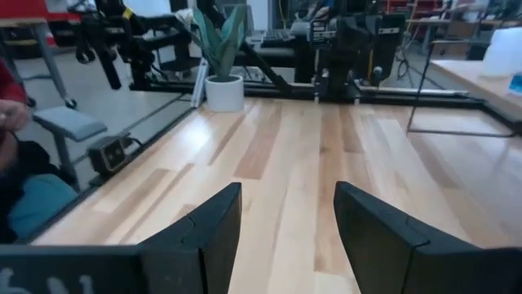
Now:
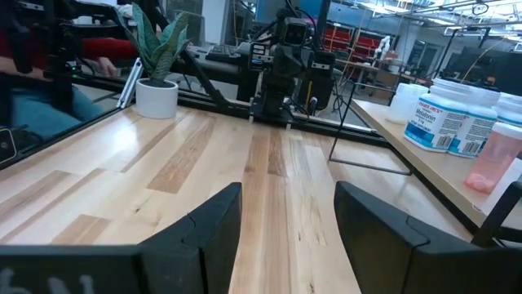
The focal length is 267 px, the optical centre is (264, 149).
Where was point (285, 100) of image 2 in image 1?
[350, 74]
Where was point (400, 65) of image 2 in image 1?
[480, 10]
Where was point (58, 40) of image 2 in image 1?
[135, 56]
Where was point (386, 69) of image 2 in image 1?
[460, 18]
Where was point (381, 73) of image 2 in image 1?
[453, 24]
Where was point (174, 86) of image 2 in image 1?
[239, 78]
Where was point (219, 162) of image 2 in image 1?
[294, 146]
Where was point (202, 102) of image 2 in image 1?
[267, 90]
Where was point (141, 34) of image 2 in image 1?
[204, 35]
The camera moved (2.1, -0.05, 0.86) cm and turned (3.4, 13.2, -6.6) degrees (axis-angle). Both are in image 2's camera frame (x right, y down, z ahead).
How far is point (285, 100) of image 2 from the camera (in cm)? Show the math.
Same point in image 1: (350, 74)
Lens distortion: small
Corrected for the turn = (350, 74) rotated by (-3.4, -13.2, 6.6) degrees = (292, 100)
Parallax in x = 292 - 285 = 7 px, too small to triangulate
Depth by eye ~ 79.3 cm
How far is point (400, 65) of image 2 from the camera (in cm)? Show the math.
Same point in image 1: (480, 10)
Lens distortion: small
Corrected for the turn = (480, 10) rotated by (-3.4, -13.2, 6.6) degrees = (400, 65)
Parallax in x = 400 - 400 = 0 px, too small to triangulate
Depth by eye ~ 317.5 cm
